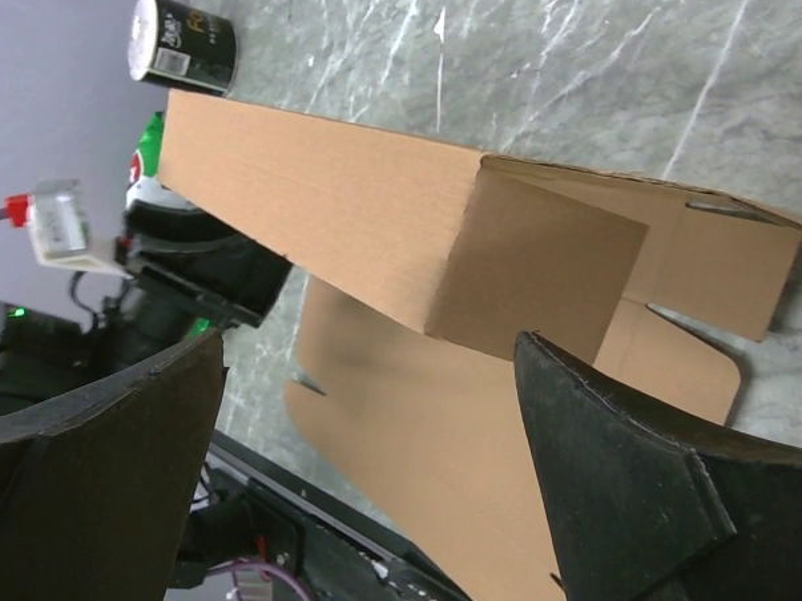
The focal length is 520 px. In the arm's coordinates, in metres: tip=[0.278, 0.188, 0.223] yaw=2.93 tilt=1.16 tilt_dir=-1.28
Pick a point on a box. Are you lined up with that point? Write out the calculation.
Box: at (451, 249)
Spot straight below the gripper: (660, 328)
Gap right in the picture ≈ 0.009 m, ignoring height (the point only appears left of the landing spot because of the viewpoint)
Gap up in the picture ≈ 0.029 m
Picture right, in the arm's axes = (cos(yaw), sin(yaw)) = (cos(2.93), sin(2.93)) = (-0.978, 0.210)
Picture up, in the arm's axes = (-sin(yaw), cos(yaw)) = (-0.210, -0.978)
Move = gap right × picture right + gap up × picture up = 0.009 × (-0.978, 0.210) + 0.029 × (-0.210, -0.978) = (-0.015, -0.026) m
Goal = tip + move = (0.278, 0.188) + (-0.015, -0.026) = (0.263, 0.162) m
Length of the move = √((-0.015)² + (-0.026)²) = 0.030 m
Lined up (within 0.02 m)? 0.030 ≥ 0.02, so no
